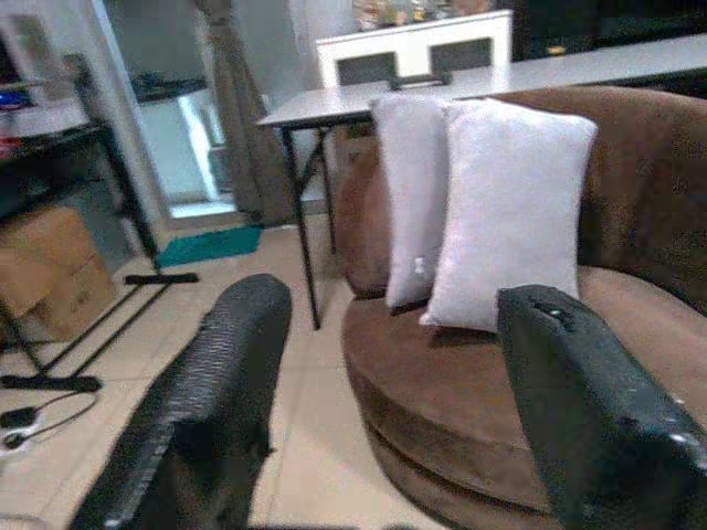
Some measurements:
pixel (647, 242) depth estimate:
0.92 m
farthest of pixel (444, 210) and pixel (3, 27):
Pixel (3, 27)
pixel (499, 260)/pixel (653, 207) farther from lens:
Pixel (653, 207)
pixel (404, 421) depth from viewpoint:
0.79 m
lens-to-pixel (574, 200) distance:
0.79 m
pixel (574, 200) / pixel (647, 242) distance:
0.27 m
